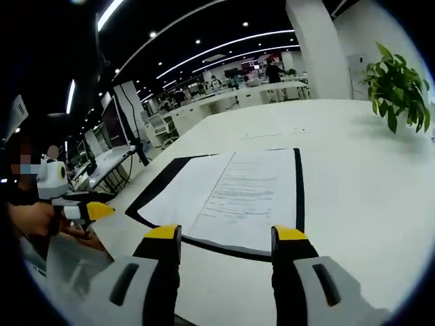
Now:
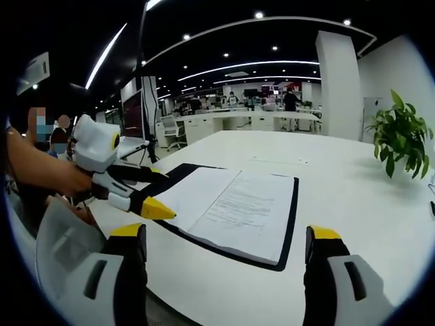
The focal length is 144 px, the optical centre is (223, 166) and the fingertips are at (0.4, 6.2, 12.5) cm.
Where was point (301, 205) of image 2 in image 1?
[307, 179]
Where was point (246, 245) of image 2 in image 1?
[253, 239]
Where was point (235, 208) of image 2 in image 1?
[234, 196]
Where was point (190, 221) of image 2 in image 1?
[189, 221]
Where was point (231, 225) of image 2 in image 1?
[232, 217]
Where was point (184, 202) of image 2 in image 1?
[180, 200]
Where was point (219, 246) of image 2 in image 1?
[224, 245]
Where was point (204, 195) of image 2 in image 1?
[200, 189]
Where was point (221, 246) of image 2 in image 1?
[226, 245]
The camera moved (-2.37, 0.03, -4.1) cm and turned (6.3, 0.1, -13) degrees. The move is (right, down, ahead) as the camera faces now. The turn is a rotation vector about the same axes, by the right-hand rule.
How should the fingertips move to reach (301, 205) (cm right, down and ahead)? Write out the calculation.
In image 1: (307, 179)
Lens distortion: too large to triangulate
Estimated depth ≈ 31.1 cm
Right of the camera ≈ 19.4 cm
Down from the camera ≈ 9.7 cm
From the fingertips = (right, down, depth) − fingertips = (19.4, 9.7, 31.1) − (0.4, 6.2, 12.5) = (19.0, 3.5, 18.6) cm
Between the fingers? no
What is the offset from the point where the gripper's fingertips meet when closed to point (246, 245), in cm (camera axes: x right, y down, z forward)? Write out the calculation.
In image 1: (253, 239)
Lens distortion: too large to triangulate
Estimated depth ≈ 22.5 cm
Right of the camera ≈ 4.2 cm
Down from the camera ≈ 14.0 cm
From the fingertips = (right, down, depth) − fingertips = (4.2, 14.0, 22.5) − (0.4, 6.2, 12.5) = (3.8, 7.8, 10.0) cm
Between the fingers? no
